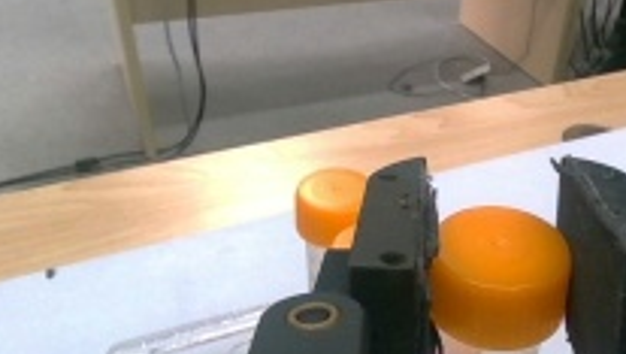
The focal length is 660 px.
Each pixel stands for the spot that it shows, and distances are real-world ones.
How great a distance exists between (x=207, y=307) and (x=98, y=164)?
144.1cm

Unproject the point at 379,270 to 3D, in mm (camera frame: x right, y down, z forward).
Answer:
(8, 11, 76)

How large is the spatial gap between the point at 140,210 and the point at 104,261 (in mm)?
71

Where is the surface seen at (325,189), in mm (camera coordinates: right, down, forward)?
(4, 3, 166)

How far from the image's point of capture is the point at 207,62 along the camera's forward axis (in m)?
2.120

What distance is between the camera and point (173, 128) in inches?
69.23

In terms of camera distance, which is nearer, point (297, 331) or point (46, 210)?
point (297, 331)

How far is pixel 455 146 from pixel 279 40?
6.154 feet

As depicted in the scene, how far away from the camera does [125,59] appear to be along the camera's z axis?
1.561 meters

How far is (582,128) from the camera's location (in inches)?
18.18

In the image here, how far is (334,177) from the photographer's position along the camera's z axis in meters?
0.170

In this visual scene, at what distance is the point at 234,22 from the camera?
2.387m

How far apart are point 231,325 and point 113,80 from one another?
1.857 meters

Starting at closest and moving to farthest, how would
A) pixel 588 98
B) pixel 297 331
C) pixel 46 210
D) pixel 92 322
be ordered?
pixel 297 331 → pixel 92 322 → pixel 46 210 → pixel 588 98

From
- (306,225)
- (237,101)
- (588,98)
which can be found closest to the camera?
(306,225)

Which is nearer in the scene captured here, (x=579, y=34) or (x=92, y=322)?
(x=92, y=322)

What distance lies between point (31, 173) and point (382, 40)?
1.172 metres

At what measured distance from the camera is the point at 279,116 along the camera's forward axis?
183.5 cm

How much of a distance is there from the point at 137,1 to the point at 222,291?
4.143 feet

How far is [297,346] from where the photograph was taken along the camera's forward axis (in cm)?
6.7

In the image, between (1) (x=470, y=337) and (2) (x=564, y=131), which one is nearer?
(1) (x=470, y=337)

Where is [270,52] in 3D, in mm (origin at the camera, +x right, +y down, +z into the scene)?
(-125, -397, 2184)

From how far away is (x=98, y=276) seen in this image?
32.2 cm
